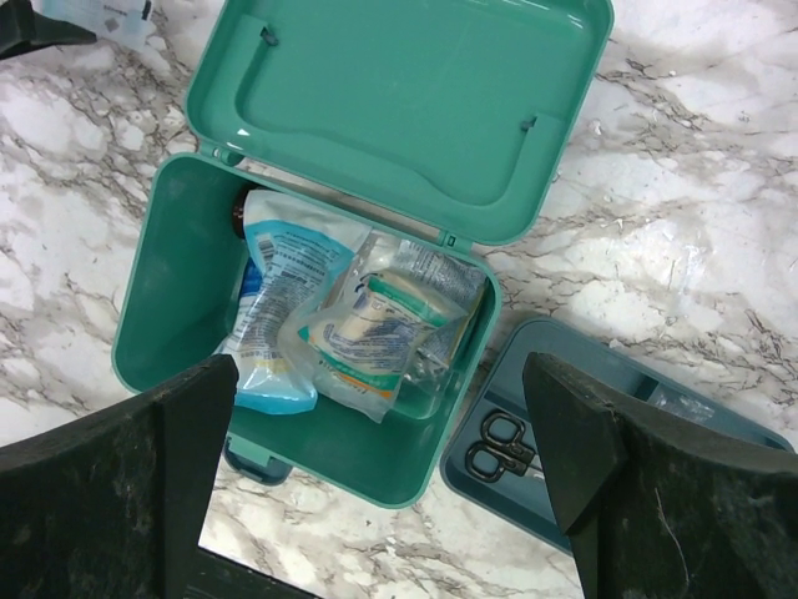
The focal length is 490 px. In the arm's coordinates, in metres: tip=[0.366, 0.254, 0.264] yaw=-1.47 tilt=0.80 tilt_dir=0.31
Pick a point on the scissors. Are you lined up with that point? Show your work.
Scissors: at (496, 443)
Where the gripper would land, going straight down: (438, 306)
Offset right in the picture ≈ 0.038 m
Offset up in the picture ≈ -0.121 m
Picture right, in the arm's axes = (cos(yaw), sin(yaw)) = (cos(-1.47), sin(-1.47)) = (0.101, -0.995)
Picture up, in the arm's axes = (-sin(yaw), cos(yaw)) = (0.995, 0.101)
Move = offset right × picture right + offset up × picture up = 0.038 × (0.101, -0.995) + (-0.121) × (0.995, 0.101) = (-0.117, -0.050) m
Target = tip + move = (0.366, 0.254) + (-0.117, -0.050) = (0.249, 0.204) m
Distance to move = √((-0.117)² + (-0.050)²) = 0.127 m
Lined up (within 0.02 m)? 0.127 ≥ 0.02, so no
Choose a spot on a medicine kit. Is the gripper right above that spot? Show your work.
Medicine kit: at (175, 300)
Where the gripper would land, going straight down: (438, 306)
Offset right in the picture ≈ -0.188 m
Offset up in the picture ≈ 0.000 m
Picture right, in the arm's axes = (cos(yaw), sin(yaw)) = (cos(-1.47), sin(-1.47)) = (0.101, -0.995)
Picture up, in the arm's axes = (-sin(yaw), cos(yaw)) = (0.995, 0.101)
Move = offset right × picture right + offset up × picture up = -0.188 × (0.101, -0.995) + 0.000 × (0.995, 0.101) = (-0.019, 0.187) m
Target = tip + move = (0.366, 0.254) + (-0.019, 0.187) = (0.347, 0.441) m
Distance to move = √((-0.019)² + 0.187²) = 0.188 m
Lined up (within 0.02 m)? 0.188 ≥ 0.02, so no
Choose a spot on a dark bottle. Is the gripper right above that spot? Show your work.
Dark bottle: at (237, 222)
Where the gripper would land, going straight down: (438, 306)
Offset right in the picture ≈ -0.160 m
Offset up in the picture ≈ 0.055 m
Picture right, in the arm's axes = (cos(yaw), sin(yaw)) = (cos(-1.47), sin(-1.47)) = (0.101, -0.995)
Picture up, in the arm's axes = (-sin(yaw), cos(yaw)) = (0.995, 0.101)
Move = offset right × picture right + offset up × picture up = -0.160 × (0.101, -0.995) + 0.055 × (0.995, 0.101) = (0.039, 0.165) m
Target = tip + move = (0.366, 0.254) + (0.039, 0.165) = (0.405, 0.419) m
Distance to move = √(0.039² + 0.165²) = 0.170 m
Lined up (within 0.02 m)? 0.170 ≥ 0.02, so no
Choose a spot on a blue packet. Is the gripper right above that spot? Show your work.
Blue packet: at (281, 287)
Where the gripper would land, going straight down: (438, 306)
Offset right in the picture ≈ -0.105 m
Offset up in the picture ≈ 0.010 m
Picture right, in the arm's axes = (cos(yaw), sin(yaw)) = (cos(-1.47), sin(-1.47)) = (0.101, -0.995)
Picture up, in the arm's axes = (-sin(yaw), cos(yaw)) = (0.995, 0.101)
Move = offset right × picture right + offset up × picture up = -0.105 × (0.101, -0.995) + 0.010 × (0.995, 0.101) = (-0.001, 0.105) m
Target = tip + move = (0.366, 0.254) + (-0.001, 0.105) = (0.365, 0.359) m
Distance to move = √((-0.001)² + 0.105²) = 0.105 m
Lined up (within 0.02 m)? 0.105 ≥ 0.02, so no
